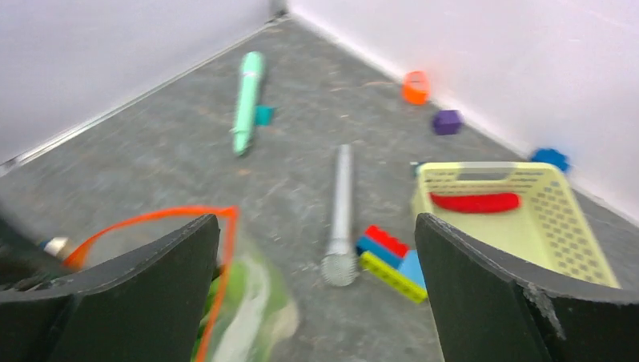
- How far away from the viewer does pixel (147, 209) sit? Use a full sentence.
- Seen from the camera, pixel (147, 209) lies at a depth of 0.526 m.
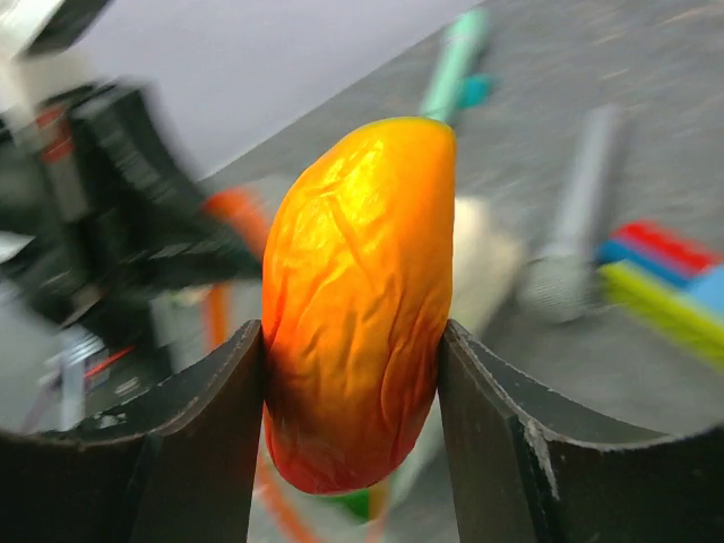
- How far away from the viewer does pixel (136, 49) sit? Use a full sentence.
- Seen from the camera, pixel (136, 49) lies at a depth of 0.652 m.
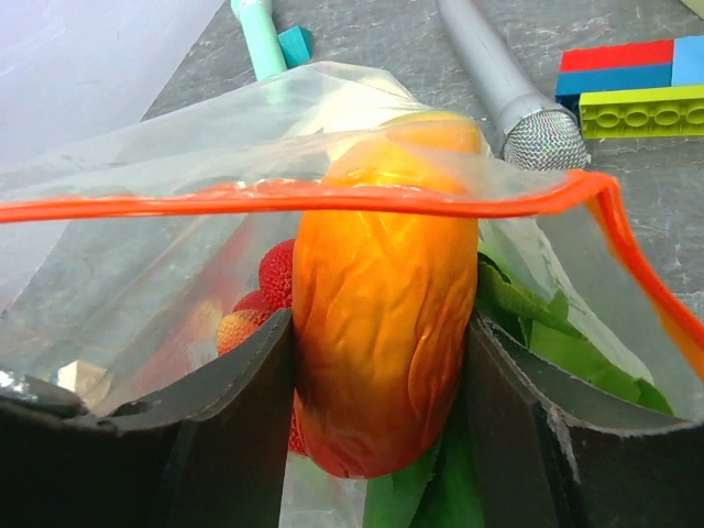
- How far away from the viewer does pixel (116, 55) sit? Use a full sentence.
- Seen from the camera, pixel (116, 55) lies at a depth of 0.630 m.
